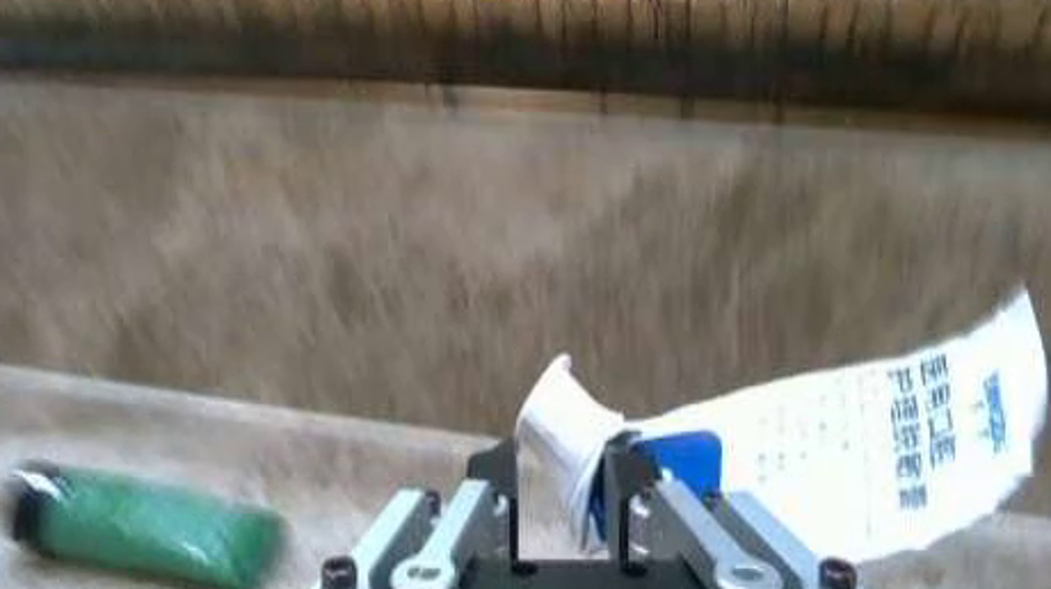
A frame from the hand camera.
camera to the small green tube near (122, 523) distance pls 280 mm
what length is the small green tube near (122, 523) 101 mm
